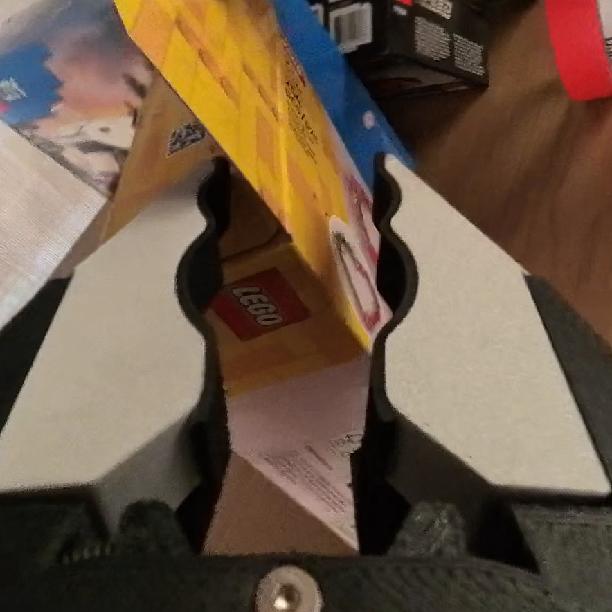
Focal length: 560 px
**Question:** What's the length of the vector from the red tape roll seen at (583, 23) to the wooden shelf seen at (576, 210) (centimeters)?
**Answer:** about 10 cm

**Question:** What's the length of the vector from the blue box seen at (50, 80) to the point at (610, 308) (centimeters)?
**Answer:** about 34 cm

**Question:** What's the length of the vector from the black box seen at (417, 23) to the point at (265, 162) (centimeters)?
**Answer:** about 26 cm

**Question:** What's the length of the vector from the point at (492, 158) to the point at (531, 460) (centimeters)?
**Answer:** about 34 cm

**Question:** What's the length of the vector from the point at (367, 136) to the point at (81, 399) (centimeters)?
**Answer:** about 31 cm

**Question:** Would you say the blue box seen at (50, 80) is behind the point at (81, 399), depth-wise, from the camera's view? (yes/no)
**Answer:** yes

